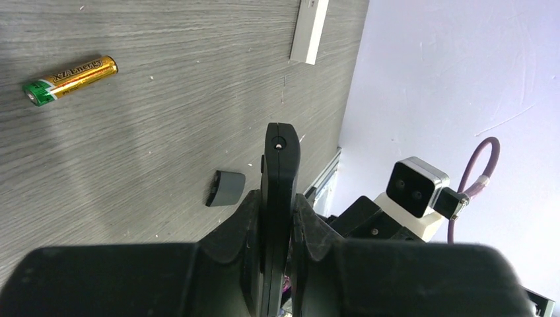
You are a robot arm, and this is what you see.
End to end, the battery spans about 4.3 centimeters.
